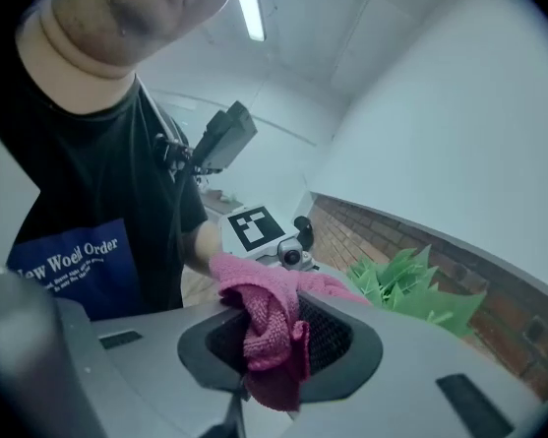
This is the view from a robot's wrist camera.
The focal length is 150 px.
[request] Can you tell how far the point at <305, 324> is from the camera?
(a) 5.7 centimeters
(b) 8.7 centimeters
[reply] b
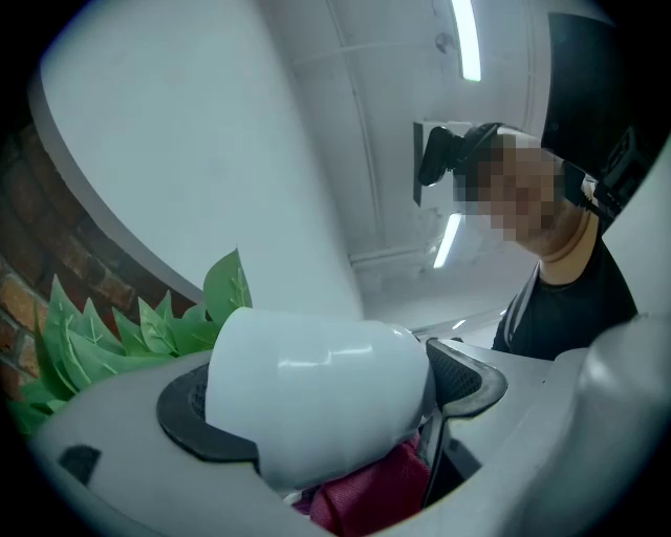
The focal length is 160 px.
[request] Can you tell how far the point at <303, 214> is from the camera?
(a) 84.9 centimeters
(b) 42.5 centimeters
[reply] a
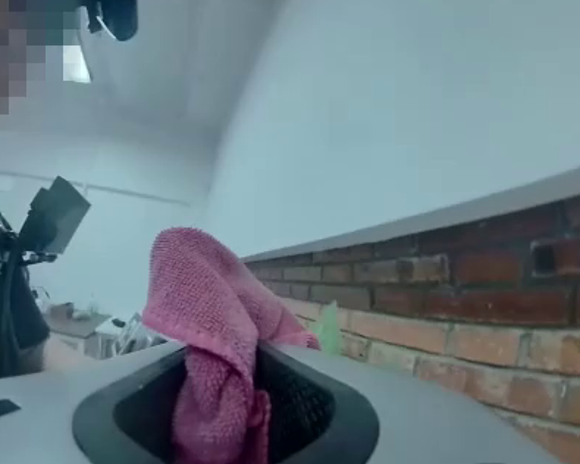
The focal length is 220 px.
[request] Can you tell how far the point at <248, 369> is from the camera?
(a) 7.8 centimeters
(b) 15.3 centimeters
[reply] a
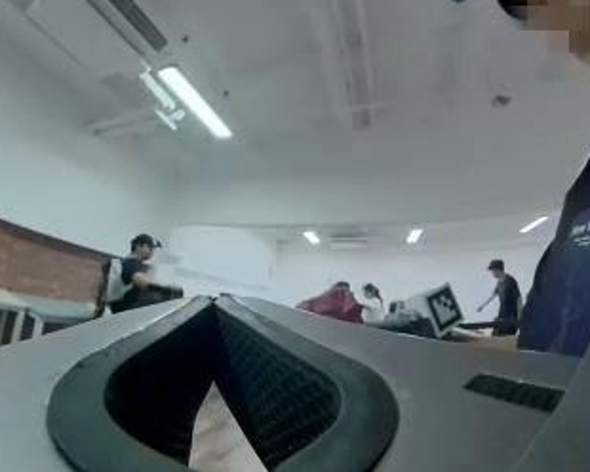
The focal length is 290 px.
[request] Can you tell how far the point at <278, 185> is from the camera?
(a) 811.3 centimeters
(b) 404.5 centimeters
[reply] b
